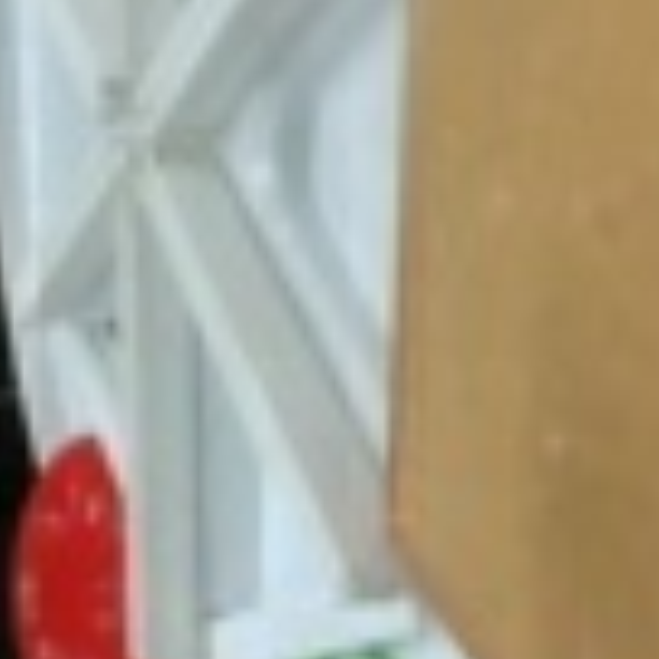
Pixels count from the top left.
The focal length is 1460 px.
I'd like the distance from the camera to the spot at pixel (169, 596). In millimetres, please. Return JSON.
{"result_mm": 245}
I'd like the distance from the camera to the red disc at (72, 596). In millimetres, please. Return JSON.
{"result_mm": 307}
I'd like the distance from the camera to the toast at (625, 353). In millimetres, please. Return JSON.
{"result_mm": 107}
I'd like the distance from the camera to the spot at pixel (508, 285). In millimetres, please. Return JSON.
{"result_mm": 129}
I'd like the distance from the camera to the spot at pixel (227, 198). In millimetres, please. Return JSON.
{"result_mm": 214}
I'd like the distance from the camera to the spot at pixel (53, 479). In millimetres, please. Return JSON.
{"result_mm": 316}
